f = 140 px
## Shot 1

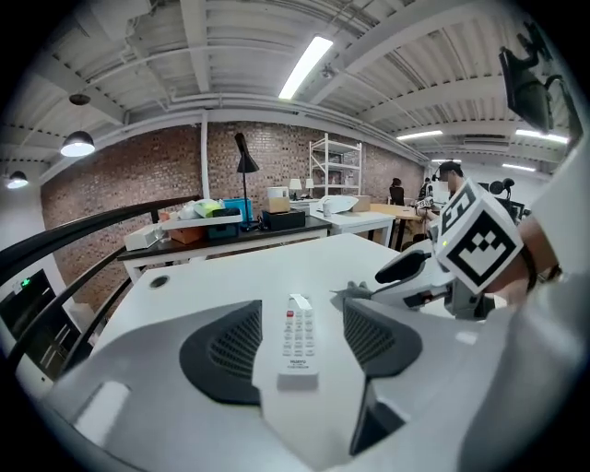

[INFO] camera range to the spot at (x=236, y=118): 2.03 meters.
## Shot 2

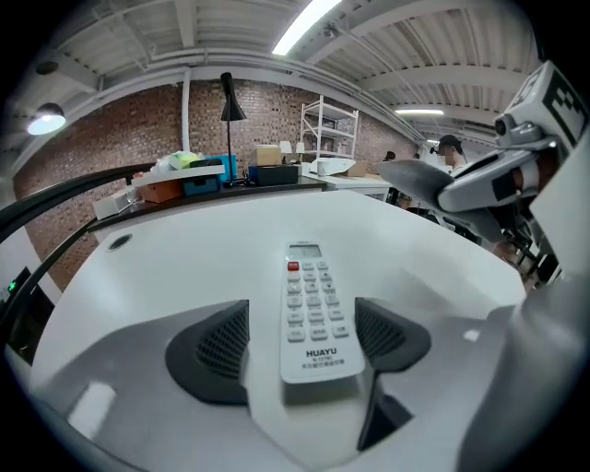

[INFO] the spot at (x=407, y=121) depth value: 3.09 meters.
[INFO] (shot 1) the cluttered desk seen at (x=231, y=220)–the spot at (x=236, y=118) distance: 2.66 meters.
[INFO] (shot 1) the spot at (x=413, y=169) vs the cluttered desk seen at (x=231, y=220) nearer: The cluttered desk seen at (x=231, y=220).
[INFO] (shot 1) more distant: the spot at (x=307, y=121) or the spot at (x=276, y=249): The spot at (x=307, y=121).
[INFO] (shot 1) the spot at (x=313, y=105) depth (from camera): 2.00 meters.
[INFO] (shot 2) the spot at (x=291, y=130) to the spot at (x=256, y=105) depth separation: 0.50 meters.
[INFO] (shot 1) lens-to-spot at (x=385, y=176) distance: 3.88 meters.
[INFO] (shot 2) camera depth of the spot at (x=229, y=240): 0.19 meters.
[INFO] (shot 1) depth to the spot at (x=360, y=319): 0.07 meters.
